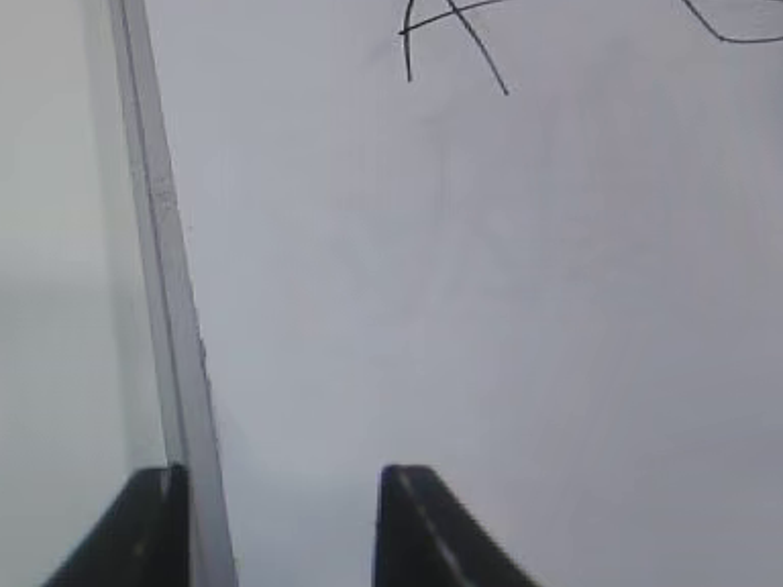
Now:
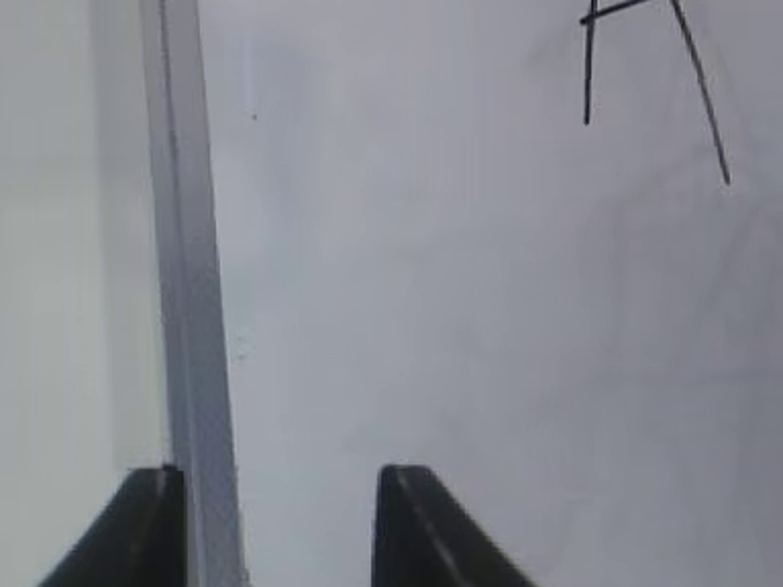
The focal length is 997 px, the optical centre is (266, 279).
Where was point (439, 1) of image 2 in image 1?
[313, 30]
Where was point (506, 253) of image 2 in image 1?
[370, 142]
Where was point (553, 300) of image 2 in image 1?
[403, 163]
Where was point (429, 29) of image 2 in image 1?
[308, 43]
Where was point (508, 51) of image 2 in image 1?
[358, 49]
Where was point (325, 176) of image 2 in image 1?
[251, 117]
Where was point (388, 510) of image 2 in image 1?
on the gripper
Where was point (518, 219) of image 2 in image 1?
[375, 125]
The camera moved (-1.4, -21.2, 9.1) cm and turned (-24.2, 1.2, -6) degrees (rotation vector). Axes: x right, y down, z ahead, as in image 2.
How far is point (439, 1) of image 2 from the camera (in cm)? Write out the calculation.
In image 1: (313, 30)
Lens distortion: small
Corrected for the turn = (313, 30) rotated by (24.2, -1.2, 6) degrees = (358, -497)
Disparity in y = -497 - 1 = -498 px
Pixels from centre = -497 - 279 = -776 px
Depth = (focal length · move down - pixels from centre · move ahead) / disparity = (997 · (-21.2) - (-776) · 9.1) / (-498) = (-21136.4 - (-7061.6)) / (-498) = -14074.8 / (-498) = 28.3 cm
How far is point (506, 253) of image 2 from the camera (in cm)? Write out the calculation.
In image 1: (370, 142)
Lens distortion: small
Corrected for the turn = (370, 142) rotated by (24.2, -1.2, 6) degrees = (405, -329)
Disparity in y = -329 - 253 = -582 px
Pixels from centre = -329 - 279 = -608 px
Depth = (focal length · move down - pixels from centre · move ahead) / disparity = (997 · (-21.2) - (-608) · 9.1) / (-582) = (-21136.4 - (-5532.8)) / (-582) = -15603.6 / (-582) = 26.8 cm
